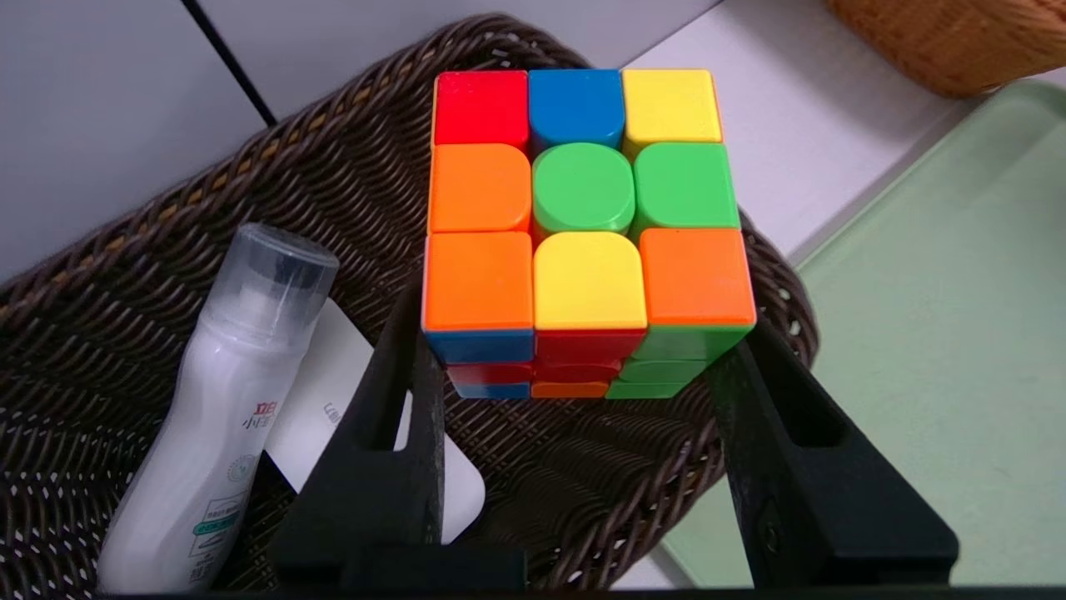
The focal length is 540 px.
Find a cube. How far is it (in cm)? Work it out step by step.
Position in the image: (584, 226)
Edges: (533, 190), (634, 187)
Size in pixels = √((634 - 533)² + (190 - 187)²) = 101 px
Real size ≈ 1.9 cm
Depth = focal length · real size / size in pixels = 540 · 1.9 / 101 = 10.2 cm
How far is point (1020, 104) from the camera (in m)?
0.344
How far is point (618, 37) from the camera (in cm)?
33.2
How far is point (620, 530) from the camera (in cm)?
16.8
